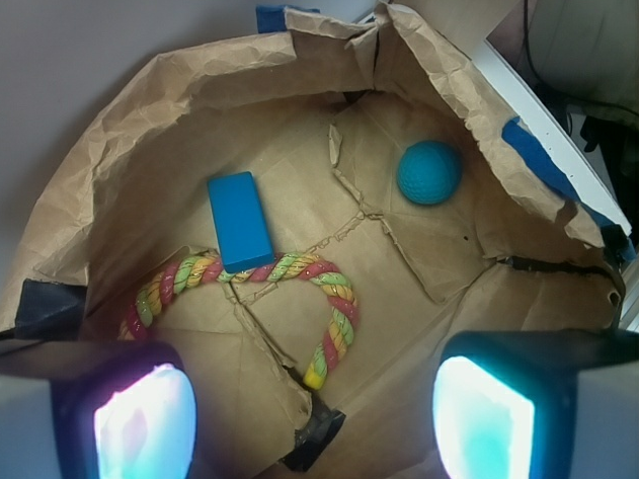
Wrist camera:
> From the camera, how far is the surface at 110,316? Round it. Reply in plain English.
Depth: 20 cm.
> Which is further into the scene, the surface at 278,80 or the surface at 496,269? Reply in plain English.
My answer is the surface at 496,269.
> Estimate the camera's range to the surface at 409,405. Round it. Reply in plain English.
22 cm.
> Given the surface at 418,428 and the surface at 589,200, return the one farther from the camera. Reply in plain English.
The surface at 589,200 is more distant.
